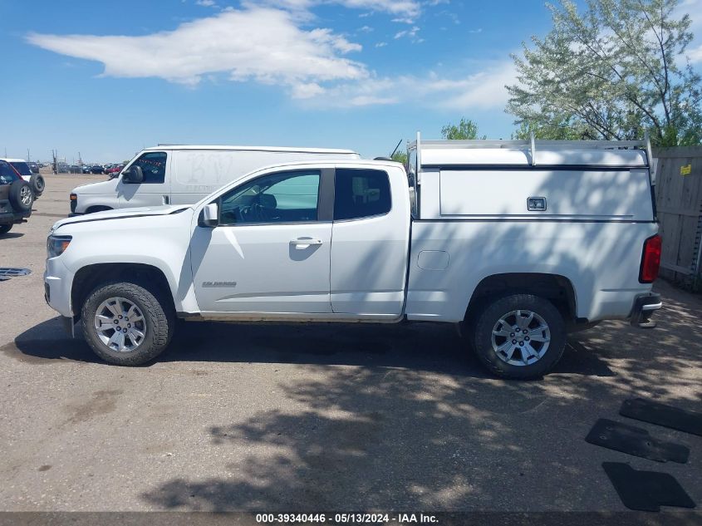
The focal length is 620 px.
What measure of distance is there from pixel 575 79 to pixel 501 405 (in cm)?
1075

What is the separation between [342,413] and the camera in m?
4.96

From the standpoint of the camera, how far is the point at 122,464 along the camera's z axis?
4082mm

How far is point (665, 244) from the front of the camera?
36.2 ft

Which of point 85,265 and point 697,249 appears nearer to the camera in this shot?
point 85,265

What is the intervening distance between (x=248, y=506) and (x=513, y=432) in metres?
2.10

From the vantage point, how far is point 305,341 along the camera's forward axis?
6.88m

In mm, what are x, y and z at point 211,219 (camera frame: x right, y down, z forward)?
(-1262, -391, 5629)

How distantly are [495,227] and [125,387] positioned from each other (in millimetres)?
3550

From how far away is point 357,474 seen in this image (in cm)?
404

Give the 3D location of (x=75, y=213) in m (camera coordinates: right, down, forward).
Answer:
(-5.73, -1.02, 12.95)

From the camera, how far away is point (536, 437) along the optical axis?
15.1 feet

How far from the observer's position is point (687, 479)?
160 inches

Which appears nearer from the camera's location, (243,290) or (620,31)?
(243,290)

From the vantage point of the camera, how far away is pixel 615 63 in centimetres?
1340

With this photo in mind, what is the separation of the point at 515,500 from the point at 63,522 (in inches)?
103

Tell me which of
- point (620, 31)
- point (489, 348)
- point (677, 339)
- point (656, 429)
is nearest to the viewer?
point (656, 429)

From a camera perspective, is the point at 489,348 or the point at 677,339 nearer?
the point at 489,348

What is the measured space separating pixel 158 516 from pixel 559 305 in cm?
413

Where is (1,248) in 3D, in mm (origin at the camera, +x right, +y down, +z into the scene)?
(-7259, -310, 12922)

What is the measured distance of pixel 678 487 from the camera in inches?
156

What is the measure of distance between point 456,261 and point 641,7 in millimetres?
10189

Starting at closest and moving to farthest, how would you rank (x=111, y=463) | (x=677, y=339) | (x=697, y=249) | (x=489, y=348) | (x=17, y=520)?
(x=17, y=520)
(x=111, y=463)
(x=489, y=348)
(x=677, y=339)
(x=697, y=249)
